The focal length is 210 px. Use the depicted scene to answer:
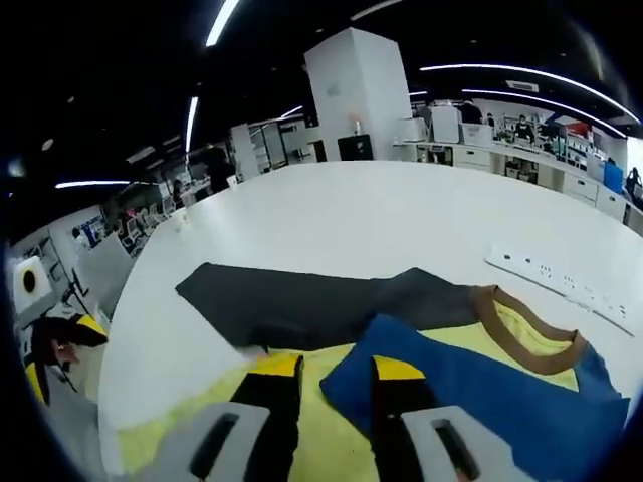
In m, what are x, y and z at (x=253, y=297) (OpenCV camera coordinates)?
(-0.096, 0.050, 0.244)

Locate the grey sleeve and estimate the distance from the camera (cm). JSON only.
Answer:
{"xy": [301, 296], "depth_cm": 23.2}

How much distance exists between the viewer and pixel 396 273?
0.237m

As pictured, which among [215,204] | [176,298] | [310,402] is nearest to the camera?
[310,402]

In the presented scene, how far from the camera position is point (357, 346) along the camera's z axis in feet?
0.523

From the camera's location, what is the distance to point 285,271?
0.282m

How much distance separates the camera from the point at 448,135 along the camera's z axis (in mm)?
1629

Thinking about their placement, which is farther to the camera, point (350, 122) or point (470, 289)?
point (350, 122)

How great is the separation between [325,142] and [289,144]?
2.939 metres

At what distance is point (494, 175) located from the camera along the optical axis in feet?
1.830

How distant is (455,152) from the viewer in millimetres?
1608

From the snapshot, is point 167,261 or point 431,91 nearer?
point 167,261

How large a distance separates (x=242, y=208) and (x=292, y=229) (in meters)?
0.352

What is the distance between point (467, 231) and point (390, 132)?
2575mm

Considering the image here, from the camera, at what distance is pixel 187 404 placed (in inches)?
4.90

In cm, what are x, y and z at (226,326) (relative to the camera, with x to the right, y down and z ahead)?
(-11.9, 7.9, 20.9)

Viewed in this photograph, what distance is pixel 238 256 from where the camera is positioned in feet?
1.153

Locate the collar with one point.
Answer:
[527,332]

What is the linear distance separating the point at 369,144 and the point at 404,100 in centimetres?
103.5
